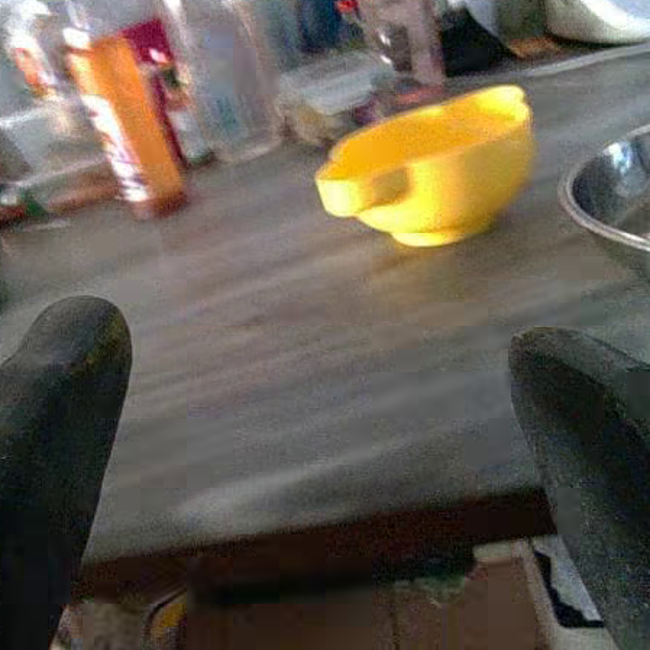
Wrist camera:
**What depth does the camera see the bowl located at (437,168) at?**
26.0 cm

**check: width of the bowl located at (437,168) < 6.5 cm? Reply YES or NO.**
NO

